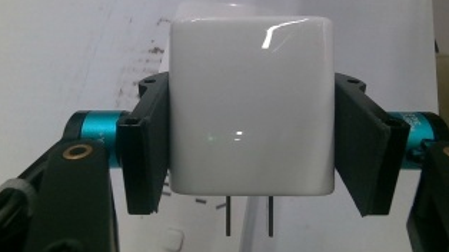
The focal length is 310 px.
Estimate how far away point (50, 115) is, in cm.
28.3
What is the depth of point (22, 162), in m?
0.268
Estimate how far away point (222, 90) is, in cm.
9.0
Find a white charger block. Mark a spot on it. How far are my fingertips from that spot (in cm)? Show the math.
Where the fingertips would meet: at (246, 113), depth: about 11.4 cm
White charger block: at (252, 63), depth: about 9.0 cm
Ahead = object depth - fingertip depth = 9.0 - 11.4 = -2.4 cm
Right of the fingertips: about 0.0 cm
Down from the fingertips: about -1.6 cm
Straight-line distance = sqrt(ahead^2 + right^2 + down^2) = sqrt((-2.4)^2 + 0.0^2 + (-1.6)^2) = 2.9 cm
